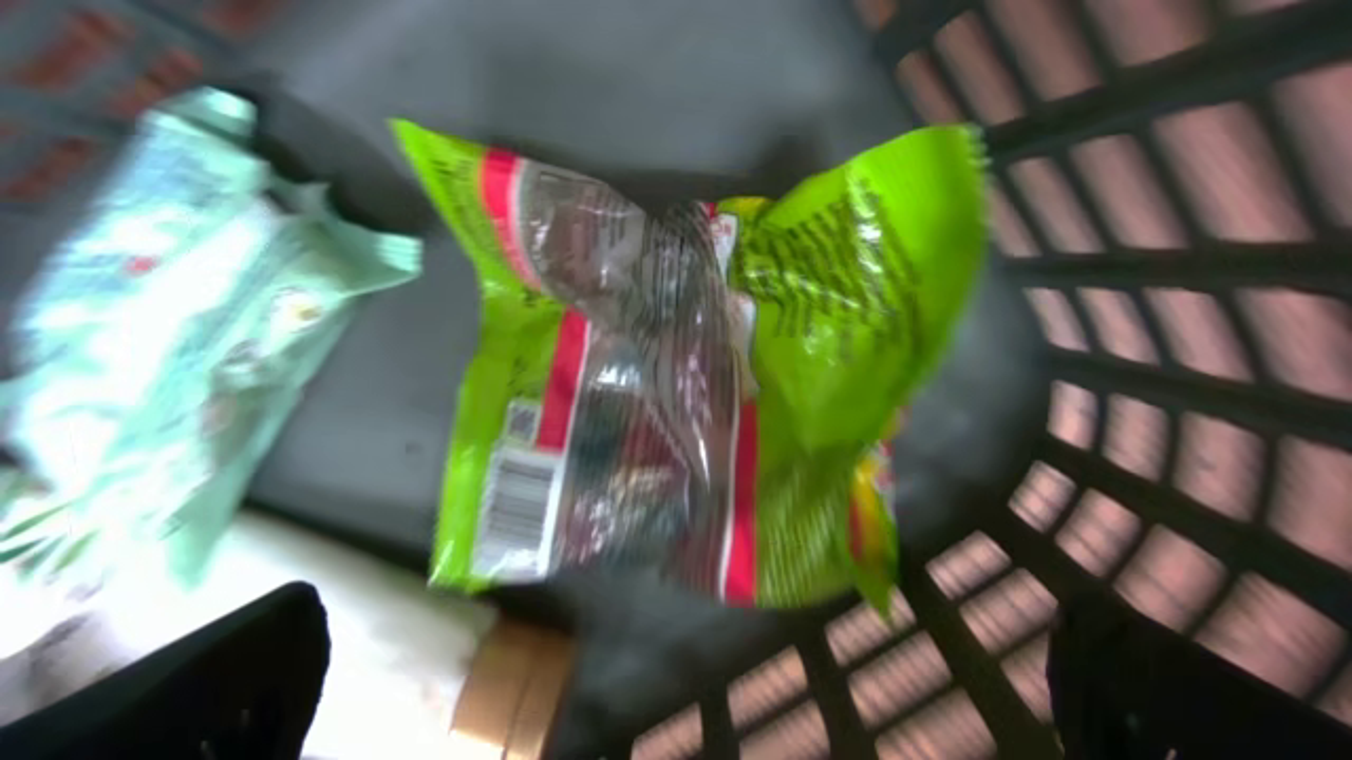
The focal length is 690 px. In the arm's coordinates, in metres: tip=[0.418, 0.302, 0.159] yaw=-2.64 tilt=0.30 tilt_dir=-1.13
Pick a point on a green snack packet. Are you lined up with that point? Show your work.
Green snack packet: pixel (715, 336)
Where the gripper would land: (669, 424)
Offset right in the picture ≈ 0.011 m
Offset up in the picture ≈ 0.031 m
Picture right, in the arm's axes = (cos(yaw), sin(yaw)) = (cos(-2.64), sin(-2.64)) = (-0.877, -0.481)
Picture up, in the arm's axes = (-sin(yaw), cos(yaw)) = (0.481, -0.877)
Move = offset right * picture right + offset up * picture up = 0.011 * (-0.877, -0.481) + 0.031 * (0.481, -0.877) = (0.005, -0.032) m
Goal = tip + move = (0.418, 0.302) + (0.005, -0.032) = (0.423, 0.270) m
Length of the move = sqrt(0.005^2 + (-0.032)^2) = 0.032 m
Lined up (within 0.02 m)? 0.032 >= 0.02, so no
